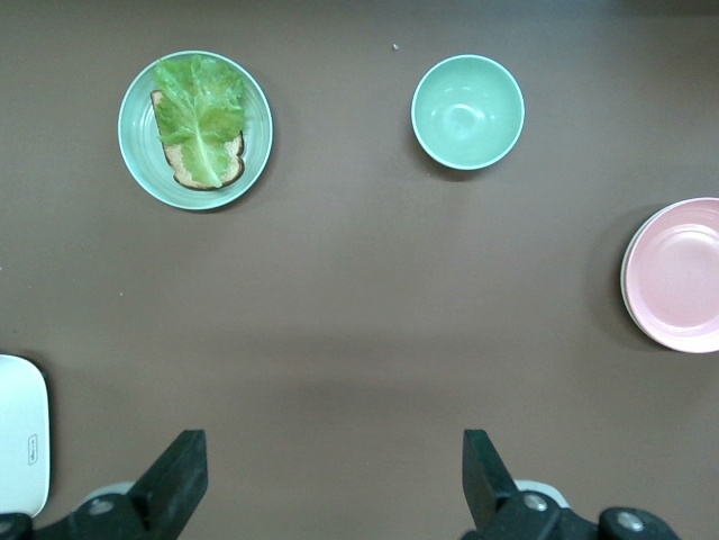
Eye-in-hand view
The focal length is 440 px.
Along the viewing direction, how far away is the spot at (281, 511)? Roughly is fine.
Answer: 61 centimetres.
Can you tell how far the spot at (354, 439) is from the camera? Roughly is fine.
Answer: 60 centimetres.
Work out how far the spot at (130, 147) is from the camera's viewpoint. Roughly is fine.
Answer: 56 centimetres.
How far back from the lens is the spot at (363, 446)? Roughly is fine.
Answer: 60 centimetres.
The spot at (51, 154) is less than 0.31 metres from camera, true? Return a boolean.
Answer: False
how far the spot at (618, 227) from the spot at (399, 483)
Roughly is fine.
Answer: 45 centimetres.
